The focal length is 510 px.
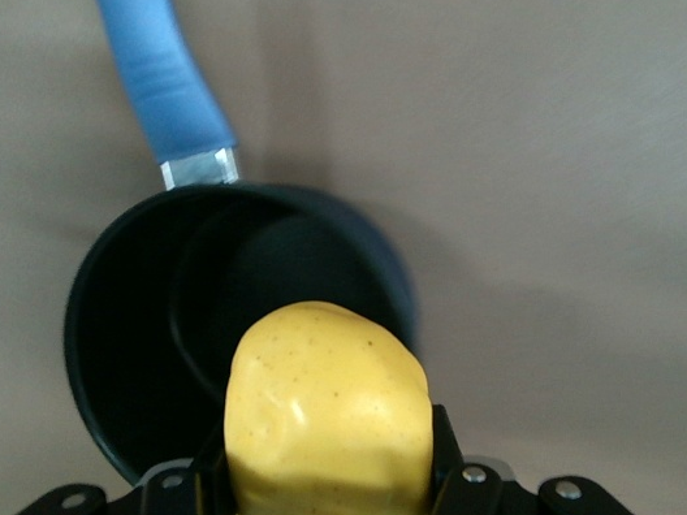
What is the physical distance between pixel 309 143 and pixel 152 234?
3.92 inches

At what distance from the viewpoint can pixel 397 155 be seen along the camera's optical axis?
283mm

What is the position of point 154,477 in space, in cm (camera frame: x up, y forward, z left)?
(-5.0, 11.7, 4.3)

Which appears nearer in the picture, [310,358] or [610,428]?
[310,358]

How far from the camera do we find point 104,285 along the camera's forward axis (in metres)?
0.256

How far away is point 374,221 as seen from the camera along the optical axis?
0.961 ft

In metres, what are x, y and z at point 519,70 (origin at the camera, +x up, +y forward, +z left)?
(0.100, 0.261, -0.094)

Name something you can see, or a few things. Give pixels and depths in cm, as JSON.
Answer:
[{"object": "potato", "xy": [327, 433], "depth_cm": 12.0}]

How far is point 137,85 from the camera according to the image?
8.32 inches

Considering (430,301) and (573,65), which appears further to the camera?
(430,301)

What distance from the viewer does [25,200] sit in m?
0.342

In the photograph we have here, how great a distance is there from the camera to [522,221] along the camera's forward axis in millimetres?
276

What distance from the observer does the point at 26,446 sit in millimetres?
382

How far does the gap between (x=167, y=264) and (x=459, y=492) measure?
0.235 metres

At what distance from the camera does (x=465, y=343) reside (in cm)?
29.6

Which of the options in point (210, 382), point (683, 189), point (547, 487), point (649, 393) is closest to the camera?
point (547, 487)

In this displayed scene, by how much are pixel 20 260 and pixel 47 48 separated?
5.56 inches

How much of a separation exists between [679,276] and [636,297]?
0.080 ft
